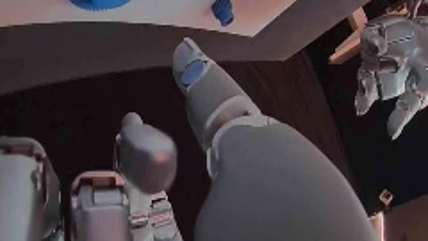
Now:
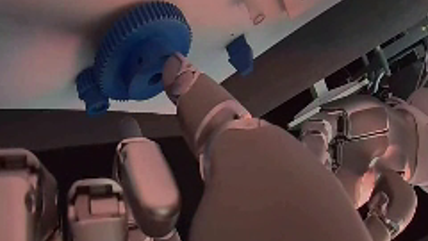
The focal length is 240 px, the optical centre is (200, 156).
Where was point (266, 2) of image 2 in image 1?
out of view
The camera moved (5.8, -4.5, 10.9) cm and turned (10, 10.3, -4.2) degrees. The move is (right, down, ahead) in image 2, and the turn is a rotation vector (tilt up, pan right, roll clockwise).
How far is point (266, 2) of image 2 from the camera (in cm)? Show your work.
Match in image 1: out of view, so can't triangulate
Depth by eye ≈ 15.9 cm
